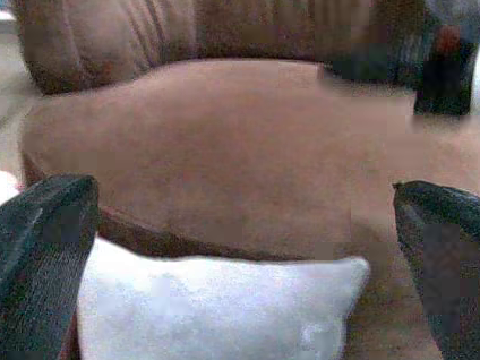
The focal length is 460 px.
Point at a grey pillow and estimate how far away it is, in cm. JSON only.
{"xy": [191, 339], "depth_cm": 38.1}
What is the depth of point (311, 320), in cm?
40.5
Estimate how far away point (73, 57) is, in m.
0.646
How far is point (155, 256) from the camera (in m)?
0.487
